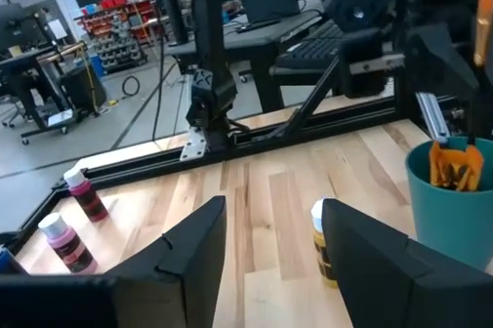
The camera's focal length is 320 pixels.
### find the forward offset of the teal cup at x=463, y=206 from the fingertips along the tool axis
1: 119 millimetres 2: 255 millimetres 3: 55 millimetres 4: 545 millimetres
1

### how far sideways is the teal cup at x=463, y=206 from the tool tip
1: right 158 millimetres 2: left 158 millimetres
1

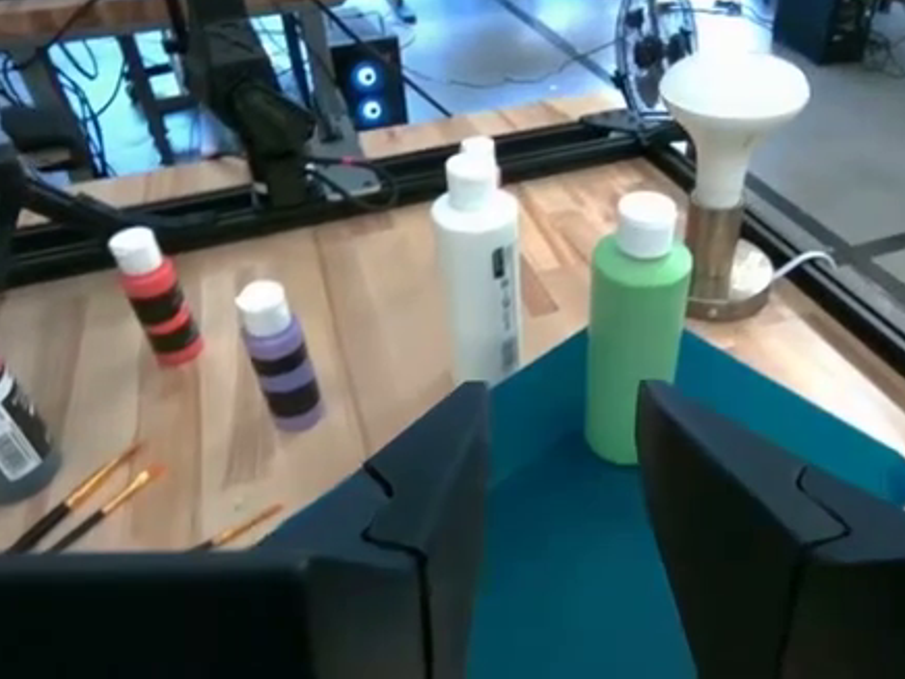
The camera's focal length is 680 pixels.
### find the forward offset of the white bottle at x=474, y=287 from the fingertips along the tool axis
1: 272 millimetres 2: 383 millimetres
1

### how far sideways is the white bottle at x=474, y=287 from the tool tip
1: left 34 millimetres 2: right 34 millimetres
1

